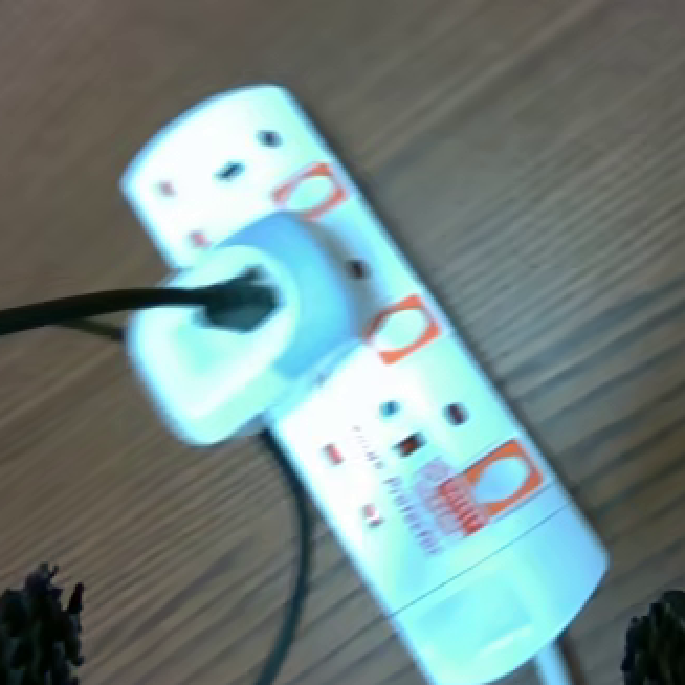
You're trying to reach the white plug at x=223, y=376. Move left or right?
That's left.
Along the line the hand is pointing, how far ahead of the fingertips does the white plug at x=223, y=376 lie?
Roughly 10.6 cm ahead of the tips.
